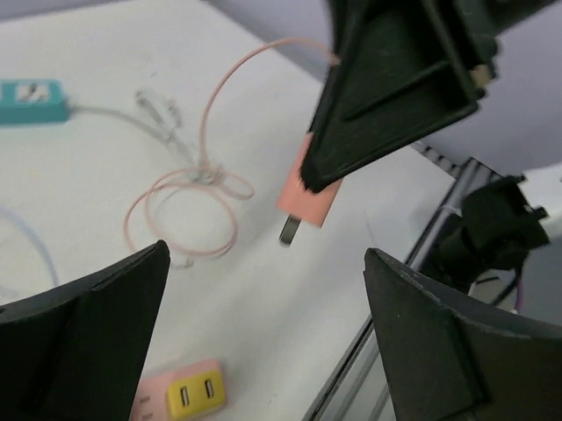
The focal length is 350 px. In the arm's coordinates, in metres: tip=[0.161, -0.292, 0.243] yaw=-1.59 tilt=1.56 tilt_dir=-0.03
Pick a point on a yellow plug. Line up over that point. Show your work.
Yellow plug: at (198, 395)
Where the gripper would land: (206, 369)
Gap right in the picture ≈ -0.007 m
Gap up in the picture ≈ -0.028 m
Picture right, in the arm's axes = (cos(yaw), sin(yaw)) = (cos(-1.59), sin(-1.59)) = (-0.019, -1.000)
Picture up, in the arm's axes = (-sin(yaw), cos(yaw)) = (1.000, -0.019)
Move = gap right · picture right + gap up · picture up = -0.007 · (-0.019, -1.000) + (-0.028) · (1.000, -0.019) = (-0.028, 0.008) m
Target = tip + move = (0.161, -0.292) + (-0.028, 0.008) = (0.133, -0.284) m
Length of the move = √((-0.028)² + 0.008²) = 0.029 m
Lined up before moving (within 0.02 m)? 0.029 ≥ 0.02, so no
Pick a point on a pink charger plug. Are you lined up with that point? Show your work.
Pink charger plug: at (307, 206)
Where the gripper would land: (206, 369)
Gap right in the picture ≈ 0.020 m
Gap up in the picture ≈ 0.030 m
Picture right, in the arm's axes = (cos(yaw), sin(yaw)) = (cos(-1.59), sin(-1.59)) = (-0.019, -1.000)
Picture up, in the arm's axes = (-sin(yaw), cos(yaw)) = (1.000, -0.019)
Move = gap right · picture right + gap up · picture up = 0.020 · (-0.019, -1.000) + 0.030 · (1.000, -0.019) = (0.030, -0.021) m
Target = tip + move = (0.161, -0.292) + (0.030, -0.021) = (0.191, -0.313) m
Length of the move = √(0.030² + (-0.021)²) = 0.037 m
Lined up (within 0.02 m)? 0.037 ≥ 0.02, so no
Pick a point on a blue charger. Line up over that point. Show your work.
Blue charger: at (30, 101)
Where the gripper would land: (206, 369)
Gap right in the picture ≈ -0.259 m
Gap up in the picture ≈ 0.286 m
Picture right, in the arm's axes = (cos(yaw), sin(yaw)) = (cos(-1.59), sin(-1.59)) = (-0.019, -1.000)
Picture up, in the arm's axes = (-sin(yaw), cos(yaw)) = (1.000, -0.019)
Move = gap right · picture right + gap up · picture up = -0.259 · (-0.019, -1.000) + 0.286 · (1.000, -0.019) = (0.291, 0.254) m
Target = tip + move = (0.161, -0.292) + (0.291, 0.254) = (0.452, -0.038) m
Length of the move = √(0.291² + 0.254²) = 0.386 m
Lined up before moving (within 0.02 m)? 0.386 ≥ 0.02, so no
